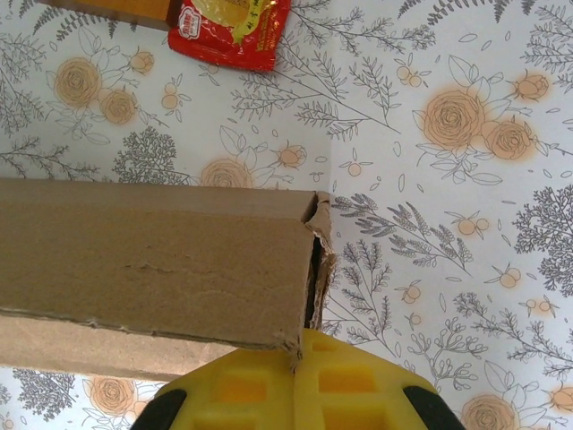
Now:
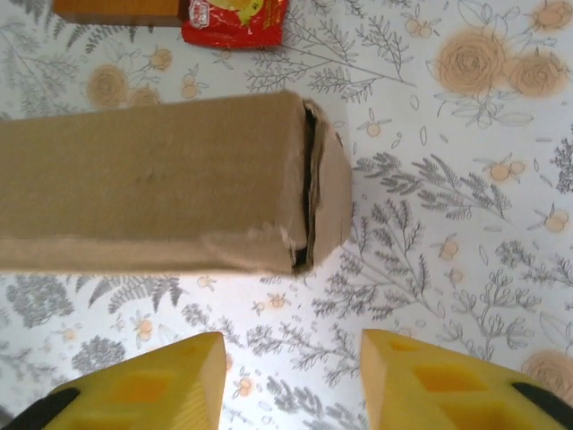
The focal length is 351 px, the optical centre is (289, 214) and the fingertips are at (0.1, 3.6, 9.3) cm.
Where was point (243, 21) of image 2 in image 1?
[235, 40]
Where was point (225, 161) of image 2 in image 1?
[235, 269]
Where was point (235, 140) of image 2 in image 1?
[247, 252]
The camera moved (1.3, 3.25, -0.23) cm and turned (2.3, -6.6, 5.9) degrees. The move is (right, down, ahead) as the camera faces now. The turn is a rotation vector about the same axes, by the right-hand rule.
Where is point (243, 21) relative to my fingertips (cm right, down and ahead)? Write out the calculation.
Match in image 1: (235, 40)
Lens distortion: small
Corrected for the turn = (235, 40) rotated by (-2.3, 6.6, -5.9) degrees = (260, 64)
Parallax in y = 64 - 21 = 43 px
Pixels from centre = 64 - 214 = -150 px
Depth = (focal length * move down - pixels from centre * move ahead) / parallax = (351 * 3.25 - (-150) * (-0.23)) / 43 = (1140.75 - 34.5) / 43 = 1106.25 / 43 = 25.7 cm
Right of the camera = (x - centre x) * depth / focal length = (243 - 289) * 25.7 / 351 = -3.4 cm
Down from the camera = (y - centre y) * depth / focal length = (21 - 214) * 25.7 / 351 = -14.1 cm
Offset = (right, down, depth) - fingertips = (-3.4, -14.1, 25.7) - (0.1, 3.6, 9.3) = (-3.5, -17.7, 16.4) cm
Between the fingers? no
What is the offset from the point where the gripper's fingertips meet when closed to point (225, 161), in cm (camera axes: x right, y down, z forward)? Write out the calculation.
Match in image 1: (235, 269)
Lens distortion: small
Corrected for the turn = (235, 269) rotated by (-2.3, 6.6, -5.9) degrees = (282, 286)
Parallax in y = 286 - 161 = 125 px
Pixels from centre = 286 - 214 = 72 px
Depth = (focal length * move down - pixels from centre * move ahead) / parallax = (351 * 3.25 - 72 * (-0.23)) / 125 = (1140.75 - (-16.56)) / 125 = 1157.31 / 125 = 9.3 cm
Right of the camera = (x - centre x) * depth / focal length = (225 - 289) * 9.3 / 351 = -1.7 cm
Down from the camera = (y - centre y) * depth / focal length = (161 - 214) * 9.3 / 351 = -1.4 cm
Offset = (right, down, depth) - fingertips = (-1.7, -1.4, 9.3) - (0.1, 3.6, 9.3) = (-1.8, -5.0, 0.0) cm
Between the fingers? no
